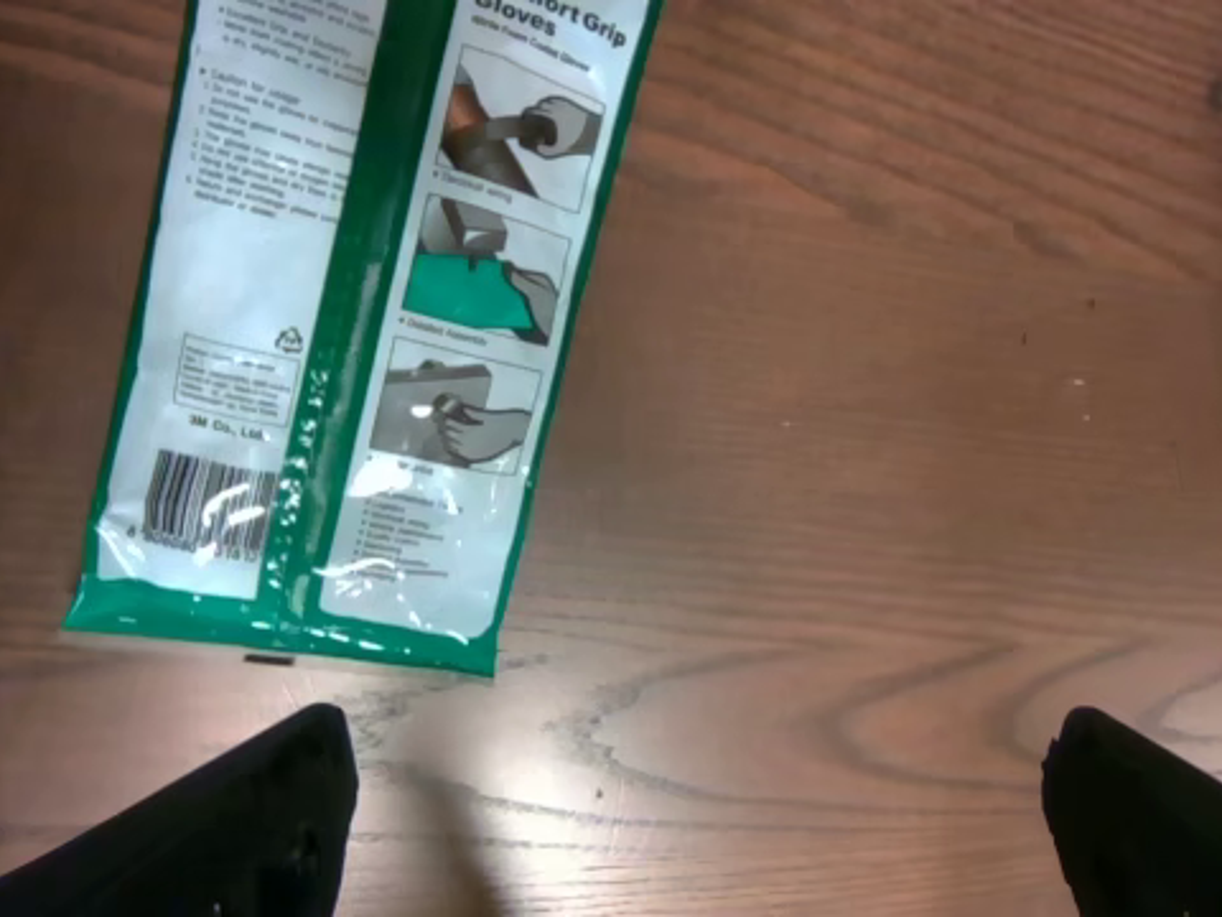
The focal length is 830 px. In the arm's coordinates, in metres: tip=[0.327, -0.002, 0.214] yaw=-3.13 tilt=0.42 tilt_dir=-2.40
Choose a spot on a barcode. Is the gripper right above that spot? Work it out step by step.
Barcode: pixel (210, 497)
Going straight down, the gripper lands at: (503, 453)
Gap right in the picture ≈ -0.094 m
Gap up in the picture ≈ -0.010 m
Picture right, in the arm's axes = (cos(yaw), sin(yaw)) = (cos(-3.13), sin(-3.13)) = (-1.000, -0.012)
Picture up, in the arm's axes = (-sin(yaw), cos(yaw)) = (0.012, -1.000)
Move = gap right × picture right + gap up × picture up = -0.094 × (-1.000, -0.012) + (-0.010) × (0.012, -1.000) = (0.094, 0.011) m
New position = tip + move = (0.327, -0.002) + (0.094, 0.011) = (0.421, 0.009) m
Distance to move = √(0.094² + 0.011²) = 0.095 m
Lined up (within 0.02 m)? 0.095 ≥ 0.02, so no
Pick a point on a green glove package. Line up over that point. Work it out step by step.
Green glove package: pixel (385, 194)
Going straight down, the gripper lands at: (503, 453)
Gap right in the picture ≈ -0.035 m
Gap up in the picture ≈ 0.086 m
Picture right, in the arm's axes = (cos(yaw), sin(yaw)) = (cos(-3.13), sin(-3.13)) = (-1.000, -0.012)
Picture up, in the arm's axes = (-sin(yaw), cos(yaw)) = (0.012, -1.000)
Move = gap right × picture right + gap up × picture up = -0.035 × (-1.000, -0.012) + 0.086 × (0.012, -1.000) = (0.036, -0.086) m
New position = tip + move = (0.327, -0.002) + (0.036, -0.086) = (0.363, -0.088) m
Distance to move = √(0.036² + (-0.086)²) = 0.093 m
Lined up before moving (within 0.02 m)? 0.093 ≥ 0.02, so no
